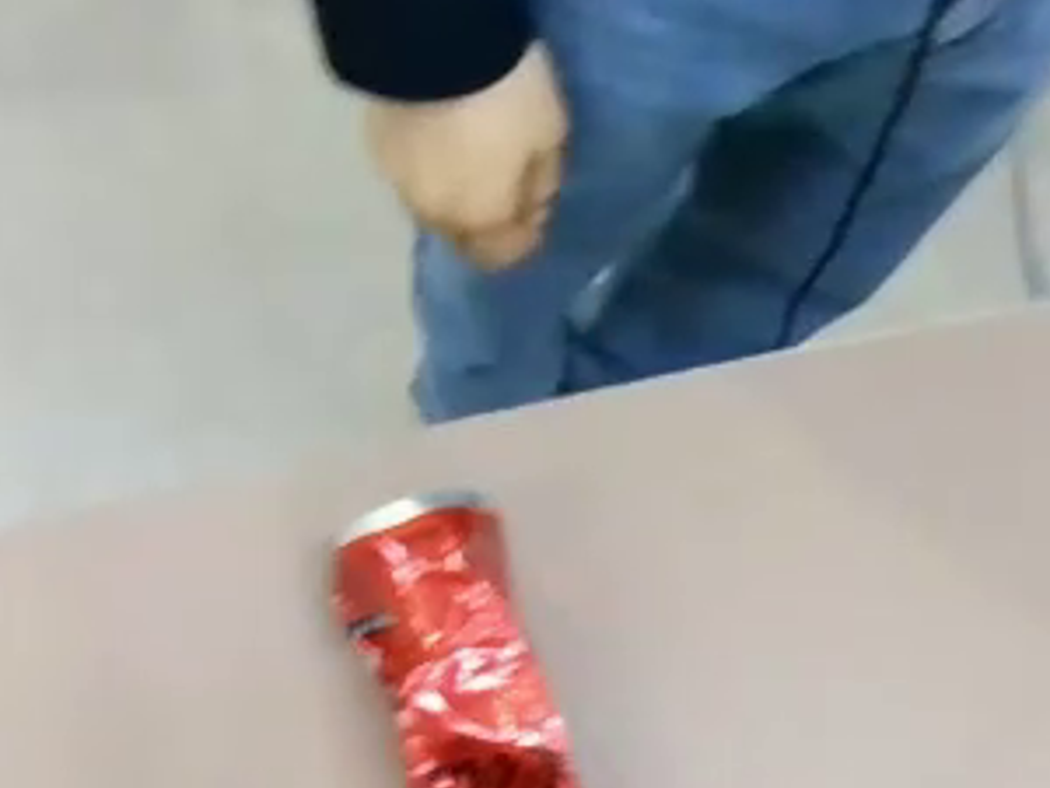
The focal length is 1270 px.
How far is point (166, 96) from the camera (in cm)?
149.7
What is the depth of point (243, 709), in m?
0.389
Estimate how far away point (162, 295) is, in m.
1.425
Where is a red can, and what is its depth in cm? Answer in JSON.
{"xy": [421, 569], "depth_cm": 35.7}
